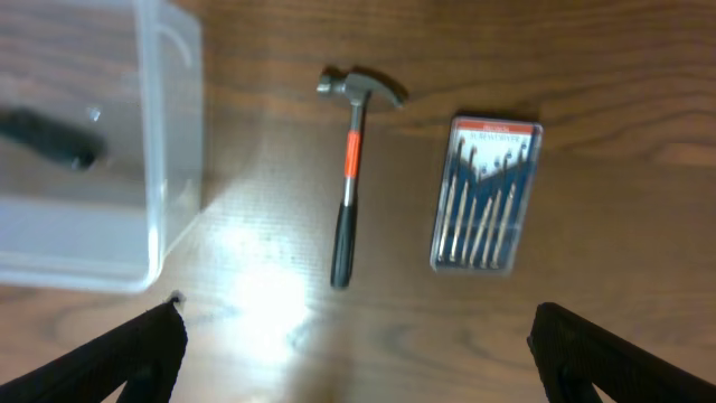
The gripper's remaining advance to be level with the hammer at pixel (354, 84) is 0.22 meters.
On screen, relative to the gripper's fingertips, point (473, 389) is lower.
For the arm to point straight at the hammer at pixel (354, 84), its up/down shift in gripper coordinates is 0.04 meters up.
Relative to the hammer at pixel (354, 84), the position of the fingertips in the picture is lower.
